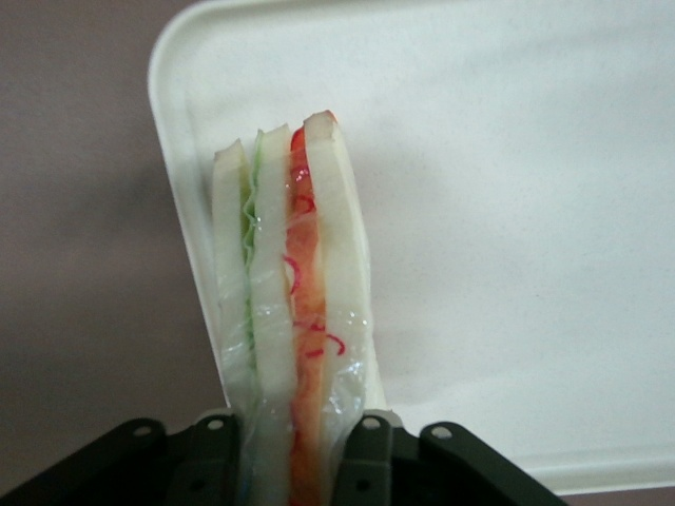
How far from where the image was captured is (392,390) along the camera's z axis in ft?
0.728

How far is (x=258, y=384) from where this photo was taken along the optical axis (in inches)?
4.41

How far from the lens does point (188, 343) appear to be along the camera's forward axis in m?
0.218

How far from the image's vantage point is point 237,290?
123mm

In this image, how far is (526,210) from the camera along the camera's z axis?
19.1cm

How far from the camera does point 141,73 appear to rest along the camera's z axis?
0.175m

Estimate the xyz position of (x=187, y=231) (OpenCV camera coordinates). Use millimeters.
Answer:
(-71, -12, 189)

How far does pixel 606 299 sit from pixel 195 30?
23.0 cm

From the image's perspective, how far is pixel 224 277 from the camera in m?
0.126

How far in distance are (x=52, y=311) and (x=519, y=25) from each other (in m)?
0.259

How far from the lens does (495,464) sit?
9.0cm

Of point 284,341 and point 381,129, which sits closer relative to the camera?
point 284,341

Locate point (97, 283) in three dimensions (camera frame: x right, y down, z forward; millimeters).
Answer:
(-123, 13, 207)

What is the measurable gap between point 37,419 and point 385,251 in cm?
22.1

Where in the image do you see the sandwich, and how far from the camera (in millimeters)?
(290,306), 117 millimeters

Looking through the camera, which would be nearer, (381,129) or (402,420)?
(381,129)

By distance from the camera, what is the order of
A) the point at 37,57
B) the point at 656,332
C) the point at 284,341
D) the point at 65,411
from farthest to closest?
the point at 65,411
the point at 656,332
the point at 37,57
the point at 284,341

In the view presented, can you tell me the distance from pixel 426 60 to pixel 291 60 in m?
0.057
